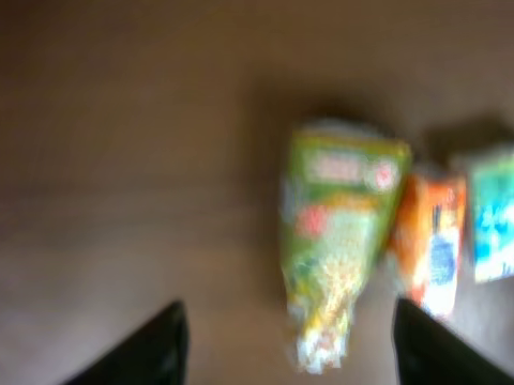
### Report the packet near (346,164)'s offset above or below the gripper's aim line in the tool frame. [mm]
21 mm up.

### how far ahead of the gripper tips is the packet near (346,164) along its axis
[mm]
62 mm.

### Is the tool tip left of the packet near (346,164)? Write 1 for yes and 0 for no.
1

